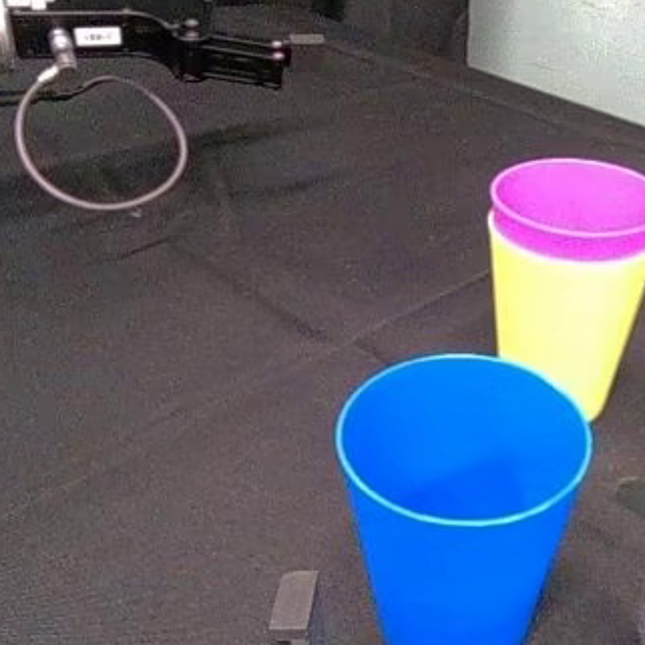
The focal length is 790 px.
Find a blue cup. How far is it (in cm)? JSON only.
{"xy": [467, 451], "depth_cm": 24.0}
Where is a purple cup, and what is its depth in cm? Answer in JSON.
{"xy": [581, 209], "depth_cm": 31.6}
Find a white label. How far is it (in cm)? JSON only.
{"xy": [105, 37], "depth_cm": 38.6}
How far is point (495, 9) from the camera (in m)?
1.019
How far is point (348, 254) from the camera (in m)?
0.434
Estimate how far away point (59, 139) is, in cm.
55.8
